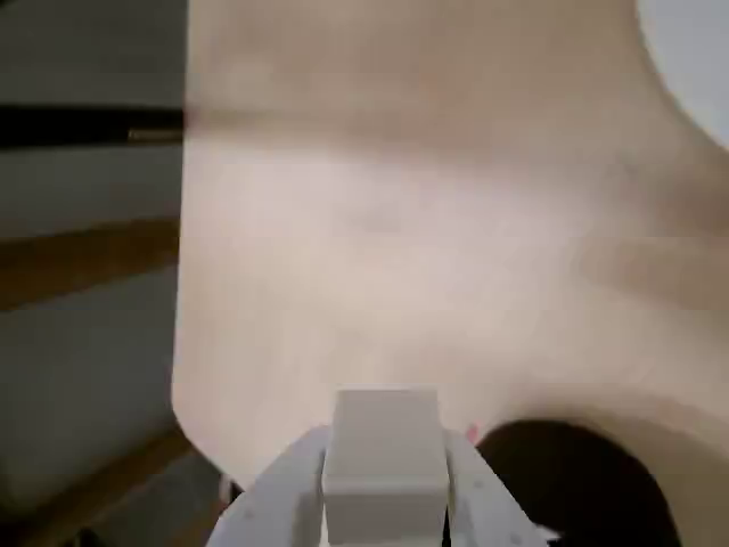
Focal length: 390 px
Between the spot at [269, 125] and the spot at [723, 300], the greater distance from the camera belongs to the spot at [269, 125].
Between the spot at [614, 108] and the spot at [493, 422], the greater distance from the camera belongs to the spot at [493, 422].
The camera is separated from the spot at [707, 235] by 16.7 cm.
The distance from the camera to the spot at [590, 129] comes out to 18.0 cm.
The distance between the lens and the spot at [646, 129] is 16.9 cm.
